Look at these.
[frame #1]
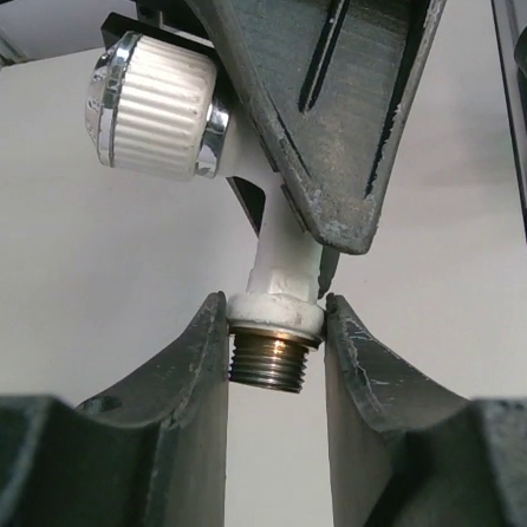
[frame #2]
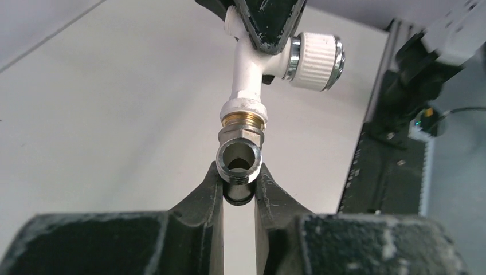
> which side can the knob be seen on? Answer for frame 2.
Right
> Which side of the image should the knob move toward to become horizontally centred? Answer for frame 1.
Right
